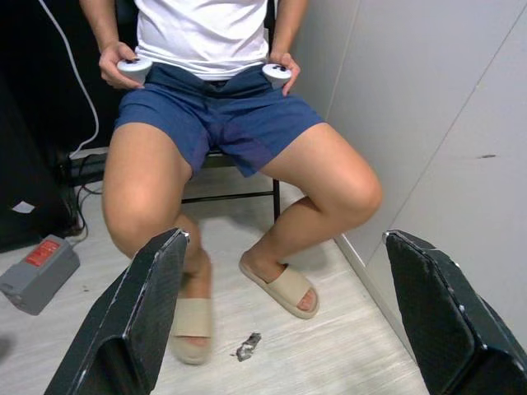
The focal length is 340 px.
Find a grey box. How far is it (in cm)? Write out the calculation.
Location: (36, 271)
Opposite edges: (24, 257), (58, 290)
Size in the image = sqrt((58 - 24)**2 + (290 - 257)**2) = 47 px
Real size ~ 12.0 cm
Depth = focal length * real size / size in the image = 340 * 12.0 / 47 = 86.8 cm
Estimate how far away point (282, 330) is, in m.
0.898
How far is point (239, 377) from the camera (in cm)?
80.0
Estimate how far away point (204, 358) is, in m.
0.806
